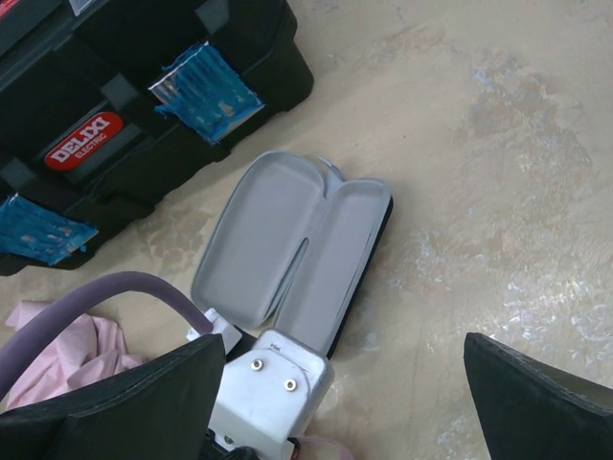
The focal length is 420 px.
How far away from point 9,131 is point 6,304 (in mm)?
328

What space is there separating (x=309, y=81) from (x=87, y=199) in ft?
0.839

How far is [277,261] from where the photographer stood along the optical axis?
428 mm

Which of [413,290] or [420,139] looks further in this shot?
[420,139]

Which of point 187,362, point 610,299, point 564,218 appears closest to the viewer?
point 187,362

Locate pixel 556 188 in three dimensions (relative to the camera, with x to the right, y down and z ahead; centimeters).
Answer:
(21.9, -3.7, 34.4)

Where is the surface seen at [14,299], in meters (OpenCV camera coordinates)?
(-0.383, 0.092, 0.583)

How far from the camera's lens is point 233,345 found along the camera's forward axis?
21.3 cm

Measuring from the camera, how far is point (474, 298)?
0.350m

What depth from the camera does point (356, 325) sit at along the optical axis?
0.386 m

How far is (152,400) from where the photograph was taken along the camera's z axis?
9.4 cm

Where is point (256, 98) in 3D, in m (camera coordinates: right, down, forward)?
(-0.046, -0.124, 0.400)

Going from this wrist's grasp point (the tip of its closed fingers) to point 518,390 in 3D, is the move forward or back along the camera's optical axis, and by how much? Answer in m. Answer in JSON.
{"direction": "back", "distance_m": 0.052}

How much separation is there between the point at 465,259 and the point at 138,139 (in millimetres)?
319

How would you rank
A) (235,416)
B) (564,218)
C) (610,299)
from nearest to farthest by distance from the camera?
(235,416) → (610,299) → (564,218)

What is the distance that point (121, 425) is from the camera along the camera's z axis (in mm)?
82

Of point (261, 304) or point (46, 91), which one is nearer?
point (46, 91)

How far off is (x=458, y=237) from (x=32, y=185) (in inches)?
15.02

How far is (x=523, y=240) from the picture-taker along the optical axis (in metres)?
0.345

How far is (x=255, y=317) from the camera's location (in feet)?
1.368

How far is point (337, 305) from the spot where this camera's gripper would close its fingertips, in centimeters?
24.7

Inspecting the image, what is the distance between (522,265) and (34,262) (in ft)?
1.603

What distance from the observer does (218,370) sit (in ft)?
0.460

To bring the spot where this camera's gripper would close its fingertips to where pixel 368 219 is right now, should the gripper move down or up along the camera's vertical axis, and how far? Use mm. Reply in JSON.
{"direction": "up", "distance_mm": 47}

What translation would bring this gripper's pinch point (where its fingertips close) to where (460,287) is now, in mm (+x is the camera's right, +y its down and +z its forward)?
(124, 13, 212)

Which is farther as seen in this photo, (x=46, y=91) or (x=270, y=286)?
(x=270, y=286)

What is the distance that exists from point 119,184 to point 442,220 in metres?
0.319
